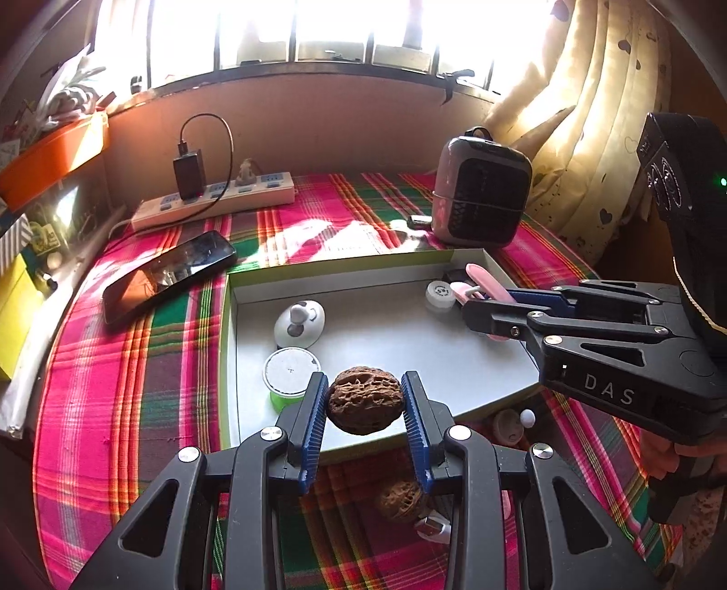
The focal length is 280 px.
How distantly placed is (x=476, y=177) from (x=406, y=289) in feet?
0.488

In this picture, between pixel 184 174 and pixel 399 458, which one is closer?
pixel 399 458

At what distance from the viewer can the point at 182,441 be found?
14.2 cm

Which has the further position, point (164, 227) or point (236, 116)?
point (236, 116)

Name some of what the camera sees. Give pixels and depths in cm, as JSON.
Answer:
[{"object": "white holder", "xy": [299, 317], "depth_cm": 19.2}, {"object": "white plug", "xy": [432, 526], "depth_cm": 11.0}, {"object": "green-footed cup", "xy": [291, 376], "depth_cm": 15.1}, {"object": "walnut", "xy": [365, 400], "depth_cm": 9.6}, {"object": "counter", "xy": [136, 386], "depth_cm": 16.1}, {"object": "box", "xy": [336, 268], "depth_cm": 23.0}]

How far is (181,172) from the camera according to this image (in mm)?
295

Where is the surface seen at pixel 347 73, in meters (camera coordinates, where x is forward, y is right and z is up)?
(0.371, -0.029, 0.424)

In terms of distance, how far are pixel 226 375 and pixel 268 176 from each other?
0.343 metres

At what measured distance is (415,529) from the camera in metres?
0.122

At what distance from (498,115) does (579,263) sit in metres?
0.331

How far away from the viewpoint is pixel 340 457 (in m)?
0.137

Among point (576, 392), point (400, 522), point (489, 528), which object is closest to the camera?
point (489, 528)

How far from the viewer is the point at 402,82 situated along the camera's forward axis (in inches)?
15.72

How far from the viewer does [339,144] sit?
18.48 inches

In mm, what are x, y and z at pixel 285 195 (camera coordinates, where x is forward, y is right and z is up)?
(362, -110, 159)

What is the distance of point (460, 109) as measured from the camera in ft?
1.484

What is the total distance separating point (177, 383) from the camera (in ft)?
0.559

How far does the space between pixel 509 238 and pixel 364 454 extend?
30.1cm
